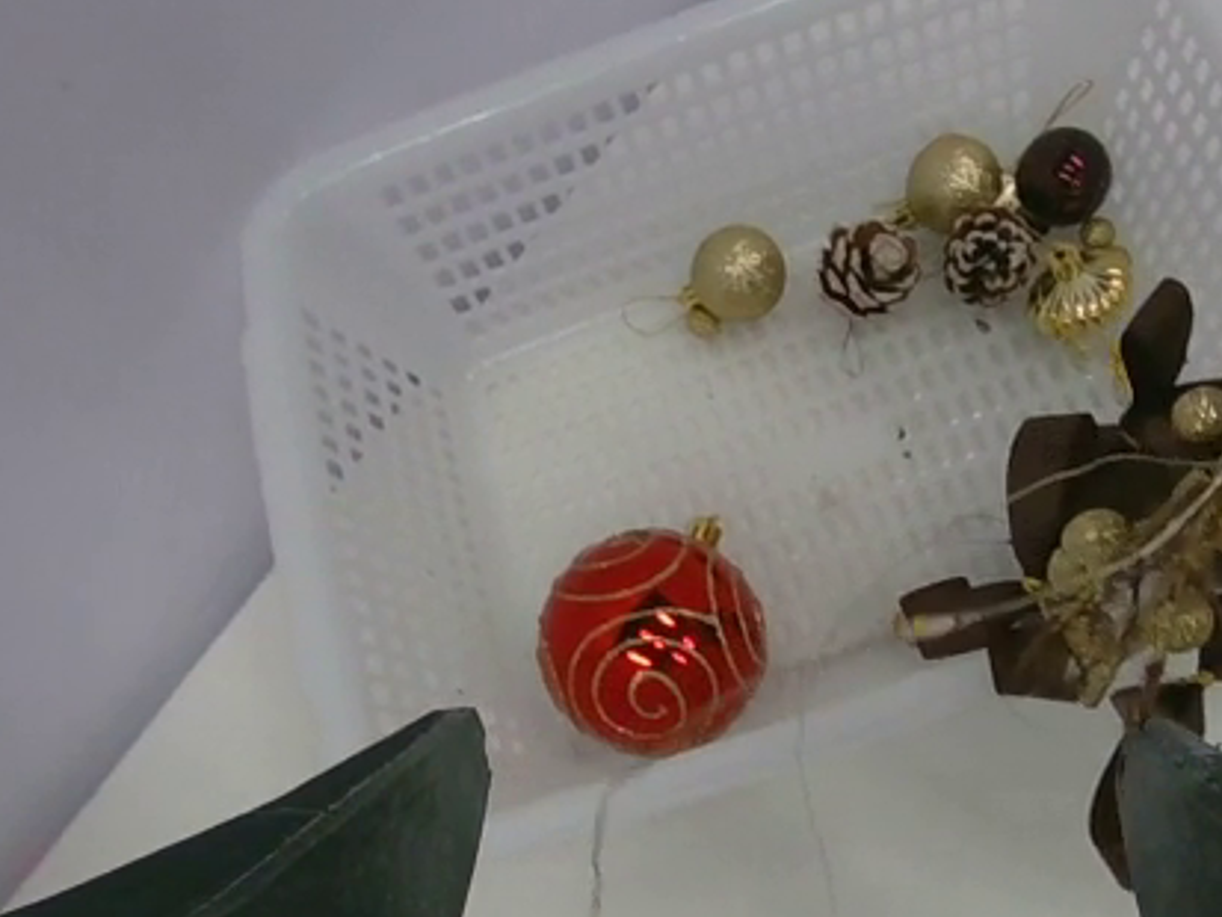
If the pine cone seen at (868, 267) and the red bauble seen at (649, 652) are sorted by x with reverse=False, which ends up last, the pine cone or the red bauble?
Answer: the pine cone
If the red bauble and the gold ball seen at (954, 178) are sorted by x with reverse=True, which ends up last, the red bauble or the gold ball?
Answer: the red bauble
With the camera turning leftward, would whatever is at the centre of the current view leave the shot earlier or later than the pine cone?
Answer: later
